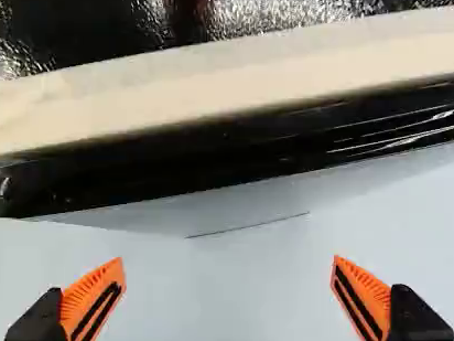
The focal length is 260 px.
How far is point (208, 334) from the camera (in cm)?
89.3
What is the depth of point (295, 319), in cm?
91.2
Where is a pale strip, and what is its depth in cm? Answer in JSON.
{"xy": [314, 65], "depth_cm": 16.9}
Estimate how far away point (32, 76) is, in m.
0.168
